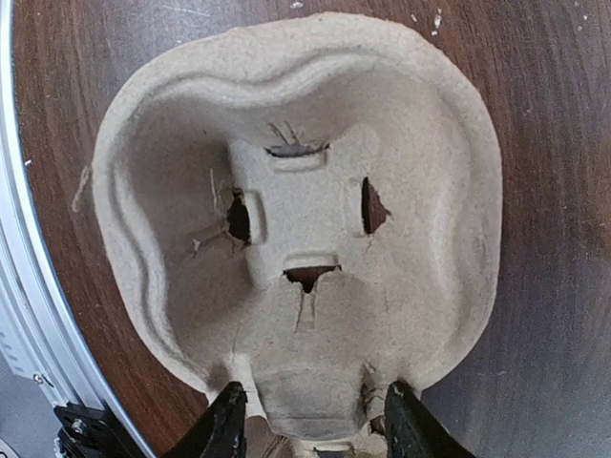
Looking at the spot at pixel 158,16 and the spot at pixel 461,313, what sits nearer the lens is the spot at pixel 461,313.
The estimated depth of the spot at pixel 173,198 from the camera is 8.9 cm.
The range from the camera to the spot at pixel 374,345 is 9.6 cm.
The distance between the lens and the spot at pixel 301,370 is 8.8 cm.
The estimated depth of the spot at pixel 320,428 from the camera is 9.2 cm.
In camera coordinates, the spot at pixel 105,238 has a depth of 7.8 cm.
